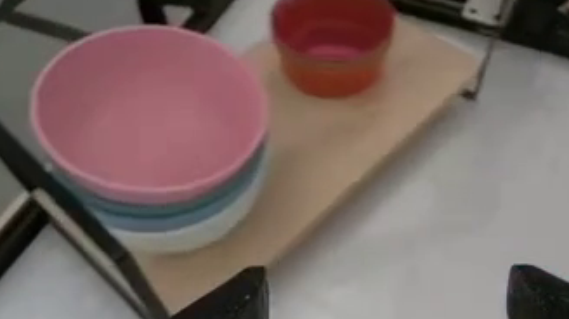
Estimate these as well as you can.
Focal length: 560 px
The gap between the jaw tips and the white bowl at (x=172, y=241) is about 31 cm.
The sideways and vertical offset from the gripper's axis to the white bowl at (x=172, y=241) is 13 cm to the left and 11 cm down.
